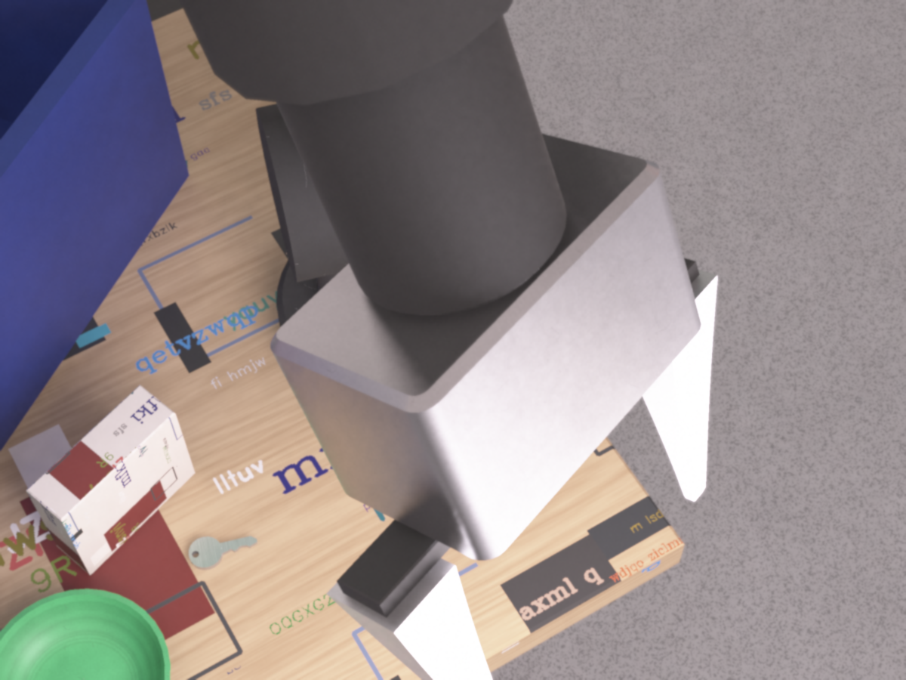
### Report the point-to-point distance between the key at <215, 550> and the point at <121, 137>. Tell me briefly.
Roughly 9.5in in a straight line.

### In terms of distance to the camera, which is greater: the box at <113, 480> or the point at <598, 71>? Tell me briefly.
It's the point at <598, 71>.

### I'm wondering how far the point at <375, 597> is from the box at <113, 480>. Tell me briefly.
Approximately 18.6in.

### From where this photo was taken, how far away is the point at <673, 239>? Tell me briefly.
Depth: 15.5in.

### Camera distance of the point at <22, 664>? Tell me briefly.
32.9in or so.

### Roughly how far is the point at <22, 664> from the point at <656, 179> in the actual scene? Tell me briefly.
Roughly 22.6in in a straight line.

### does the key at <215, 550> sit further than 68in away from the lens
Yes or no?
No

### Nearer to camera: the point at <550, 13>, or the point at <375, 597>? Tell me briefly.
The nearer one is the point at <375, 597>.

